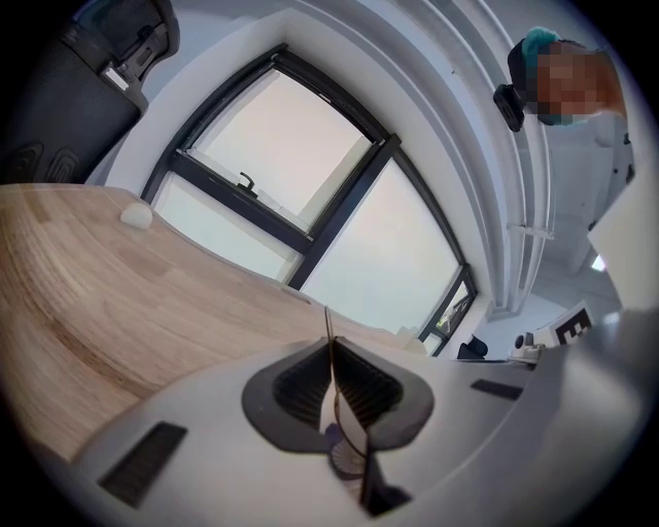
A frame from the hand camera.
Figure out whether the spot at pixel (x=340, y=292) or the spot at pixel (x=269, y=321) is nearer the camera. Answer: The spot at pixel (x=269, y=321) is closest.
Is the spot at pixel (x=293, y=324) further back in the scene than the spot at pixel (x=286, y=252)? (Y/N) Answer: N
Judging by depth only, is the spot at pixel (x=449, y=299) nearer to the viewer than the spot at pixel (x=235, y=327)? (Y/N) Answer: N
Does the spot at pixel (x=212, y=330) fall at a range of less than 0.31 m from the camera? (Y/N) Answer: Y
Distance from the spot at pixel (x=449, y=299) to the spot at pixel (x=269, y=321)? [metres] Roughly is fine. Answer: About 1.92 m, straight-line.
